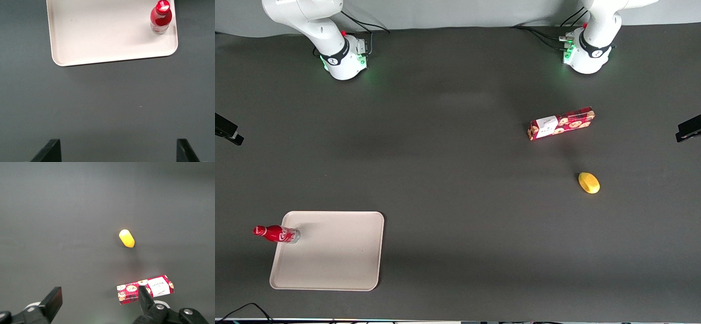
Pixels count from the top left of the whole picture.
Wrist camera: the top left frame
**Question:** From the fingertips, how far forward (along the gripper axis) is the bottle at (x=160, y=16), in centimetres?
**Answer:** 30 cm.

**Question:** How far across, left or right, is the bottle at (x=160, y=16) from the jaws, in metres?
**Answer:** 0.08 m right, roughly.

